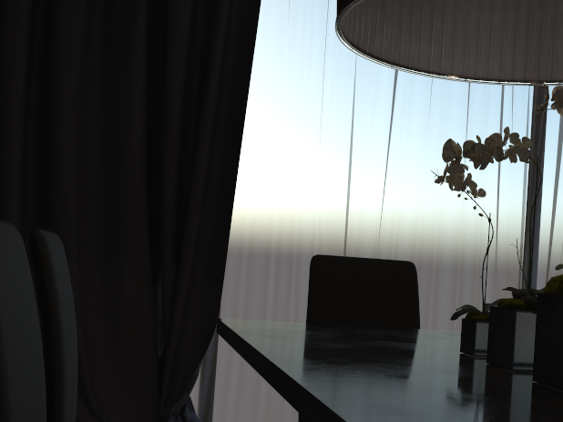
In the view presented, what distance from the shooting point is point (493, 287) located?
453 centimetres

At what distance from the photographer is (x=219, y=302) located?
3.95 metres

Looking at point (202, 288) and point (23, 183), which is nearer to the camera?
point (23, 183)

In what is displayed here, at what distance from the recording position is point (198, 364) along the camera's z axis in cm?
393

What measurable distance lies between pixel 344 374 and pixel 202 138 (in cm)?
277

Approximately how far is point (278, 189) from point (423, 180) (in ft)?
2.72

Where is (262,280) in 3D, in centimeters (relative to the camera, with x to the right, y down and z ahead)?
(-10, 36, 417)

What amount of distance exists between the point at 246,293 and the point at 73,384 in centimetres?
251

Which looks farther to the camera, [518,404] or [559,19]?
[559,19]

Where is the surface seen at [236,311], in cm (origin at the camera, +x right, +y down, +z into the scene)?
(-23, 52, 414)

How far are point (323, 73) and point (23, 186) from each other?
165cm

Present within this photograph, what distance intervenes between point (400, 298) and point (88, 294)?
1.76 metres

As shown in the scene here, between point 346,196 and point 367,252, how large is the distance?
0.33 metres

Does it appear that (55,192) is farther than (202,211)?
No

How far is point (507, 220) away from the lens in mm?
4605

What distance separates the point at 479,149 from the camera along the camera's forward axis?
1.47 m

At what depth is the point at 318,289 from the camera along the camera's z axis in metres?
2.61

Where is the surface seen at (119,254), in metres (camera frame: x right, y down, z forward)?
(-0.77, 0.21, 3.84)

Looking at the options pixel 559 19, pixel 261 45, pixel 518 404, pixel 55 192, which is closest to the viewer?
pixel 518 404

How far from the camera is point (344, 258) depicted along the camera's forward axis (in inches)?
105

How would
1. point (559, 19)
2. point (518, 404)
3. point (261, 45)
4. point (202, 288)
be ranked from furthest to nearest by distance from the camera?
point (261, 45) > point (202, 288) > point (559, 19) > point (518, 404)

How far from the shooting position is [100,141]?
3.88m

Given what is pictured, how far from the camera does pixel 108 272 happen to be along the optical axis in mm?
3847
